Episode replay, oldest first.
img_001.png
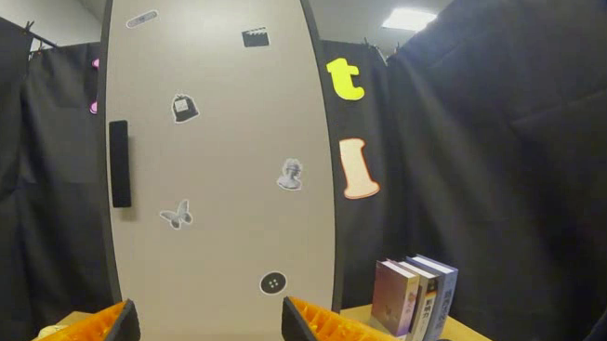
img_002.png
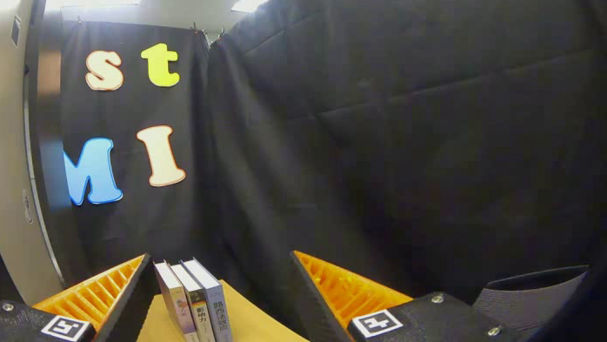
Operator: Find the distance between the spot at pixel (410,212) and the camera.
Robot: 66.7 centimetres.
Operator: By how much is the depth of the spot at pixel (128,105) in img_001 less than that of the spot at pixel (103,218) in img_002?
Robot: 51.8 centimetres.
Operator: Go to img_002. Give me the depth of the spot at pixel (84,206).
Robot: 87.8 centimetres.
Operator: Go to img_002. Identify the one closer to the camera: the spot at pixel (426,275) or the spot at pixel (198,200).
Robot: The spot at pixel (426,275).
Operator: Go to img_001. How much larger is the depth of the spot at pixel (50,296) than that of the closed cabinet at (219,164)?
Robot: 39.3 centimetres.
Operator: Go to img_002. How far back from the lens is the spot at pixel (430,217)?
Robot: 62.7 centimetres.
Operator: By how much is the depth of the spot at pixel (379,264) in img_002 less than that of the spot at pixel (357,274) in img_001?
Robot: 51.1 centimetres.
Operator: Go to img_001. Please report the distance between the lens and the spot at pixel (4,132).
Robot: 84.5 centimetres.
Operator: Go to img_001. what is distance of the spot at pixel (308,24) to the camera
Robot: 48.0 centimetres.
